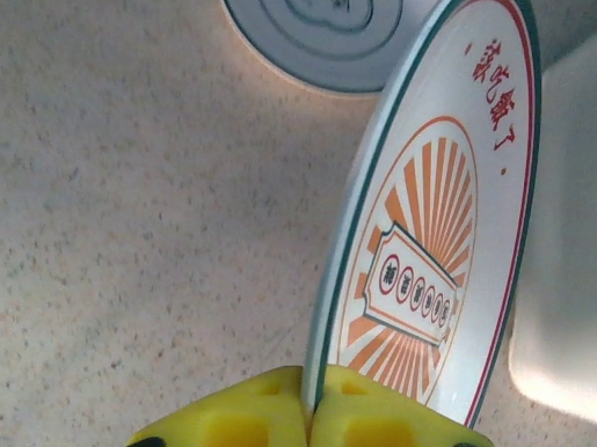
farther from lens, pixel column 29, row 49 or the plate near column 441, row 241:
Pixel column 29, row 49.
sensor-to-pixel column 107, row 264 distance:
27.5 cm.
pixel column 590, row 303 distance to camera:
26.6 cm.
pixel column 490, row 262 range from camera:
19.2 cm.
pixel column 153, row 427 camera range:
6.6 cm.
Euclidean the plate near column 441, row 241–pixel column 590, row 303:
17.8 cm.
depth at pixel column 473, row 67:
12.7 cm.
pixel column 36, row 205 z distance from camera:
27.0 cm.
